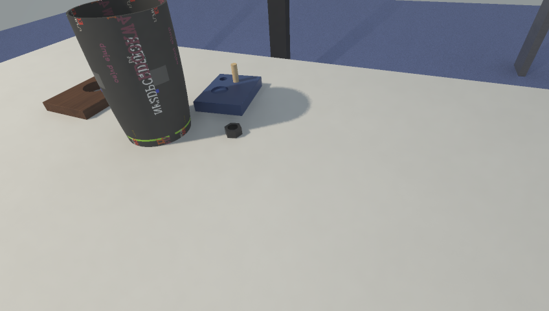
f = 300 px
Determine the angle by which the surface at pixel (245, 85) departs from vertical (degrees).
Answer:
90 degrees.
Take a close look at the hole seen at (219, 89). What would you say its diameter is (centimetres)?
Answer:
2.1cm.
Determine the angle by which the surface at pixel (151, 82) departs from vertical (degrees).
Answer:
2 degrees.
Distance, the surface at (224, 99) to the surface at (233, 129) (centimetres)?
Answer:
5.0cm.
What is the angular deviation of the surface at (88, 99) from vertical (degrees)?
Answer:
90 degrees.
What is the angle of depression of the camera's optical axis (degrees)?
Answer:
39 degrees.
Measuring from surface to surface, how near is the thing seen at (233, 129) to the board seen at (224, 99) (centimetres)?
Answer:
2.8cm.
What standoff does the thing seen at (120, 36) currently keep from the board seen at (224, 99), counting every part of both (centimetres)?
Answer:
1.2cm.
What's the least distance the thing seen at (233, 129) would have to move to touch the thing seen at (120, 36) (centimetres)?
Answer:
4.1cm.
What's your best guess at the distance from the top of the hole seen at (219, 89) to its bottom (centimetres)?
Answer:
0.3cm.
